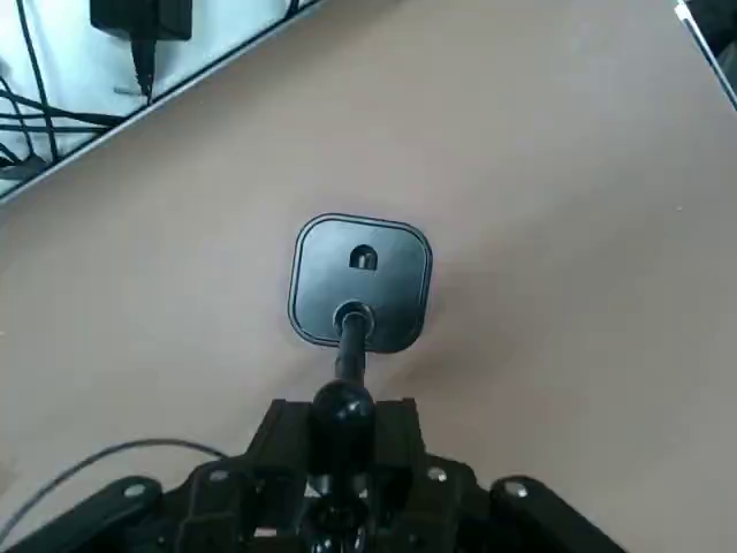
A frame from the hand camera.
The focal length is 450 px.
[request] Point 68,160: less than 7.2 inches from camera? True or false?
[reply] False
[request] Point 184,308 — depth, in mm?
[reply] Around 418 millimeters.
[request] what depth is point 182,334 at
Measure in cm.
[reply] Its depth is about 41.9 centimeters.
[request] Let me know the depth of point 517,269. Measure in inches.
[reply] Around 16.7 inches.
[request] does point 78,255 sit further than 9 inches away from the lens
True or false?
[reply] True
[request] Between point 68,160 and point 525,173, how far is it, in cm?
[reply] They're about 43.0 centimeters apart.
